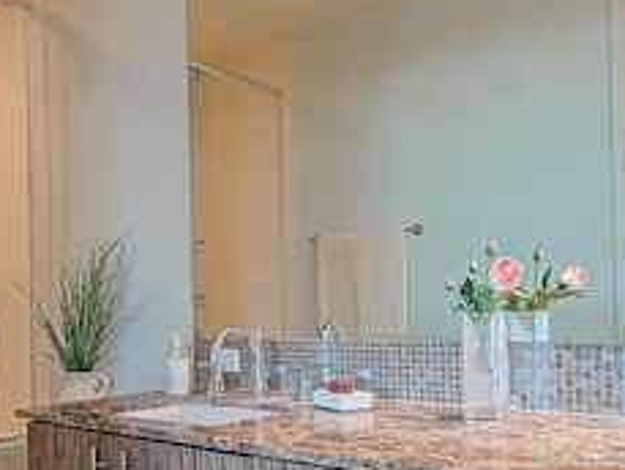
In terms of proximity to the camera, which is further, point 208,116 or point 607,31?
point 208,116

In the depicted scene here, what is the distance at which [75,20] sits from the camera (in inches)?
109

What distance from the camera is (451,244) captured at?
1932 millimetres

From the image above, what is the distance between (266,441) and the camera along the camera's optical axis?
1.41m

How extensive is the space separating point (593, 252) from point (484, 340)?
0.32 metres

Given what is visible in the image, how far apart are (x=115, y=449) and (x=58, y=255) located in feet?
4.43

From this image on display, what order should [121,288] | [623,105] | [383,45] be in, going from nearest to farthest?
[623,105] → [383,45] → [121,288]

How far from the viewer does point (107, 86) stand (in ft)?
8.67

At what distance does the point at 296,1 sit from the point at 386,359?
1.10 m

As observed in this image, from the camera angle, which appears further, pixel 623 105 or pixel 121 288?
pixel 121 288

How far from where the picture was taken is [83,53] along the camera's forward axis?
274 cm

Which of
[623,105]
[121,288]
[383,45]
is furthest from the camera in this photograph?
[121,288]

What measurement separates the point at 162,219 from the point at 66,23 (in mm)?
985

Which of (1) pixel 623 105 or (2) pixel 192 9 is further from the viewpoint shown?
(2) pixel 192 9

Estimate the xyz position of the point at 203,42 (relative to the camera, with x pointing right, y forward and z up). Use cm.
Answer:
(-37, 236, 62)

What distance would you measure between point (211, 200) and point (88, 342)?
669 mm

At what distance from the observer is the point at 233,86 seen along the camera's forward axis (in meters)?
2.33

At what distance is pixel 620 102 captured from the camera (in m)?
1.74

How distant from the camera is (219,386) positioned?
220 cm

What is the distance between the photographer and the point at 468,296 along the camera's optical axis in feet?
5.72

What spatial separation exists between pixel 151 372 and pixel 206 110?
2.97 ft

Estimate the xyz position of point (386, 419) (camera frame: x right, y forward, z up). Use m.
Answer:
(0.16, 1.70, -0.42)

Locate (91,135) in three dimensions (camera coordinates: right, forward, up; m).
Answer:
(-0.85, 2.69, 0.38)
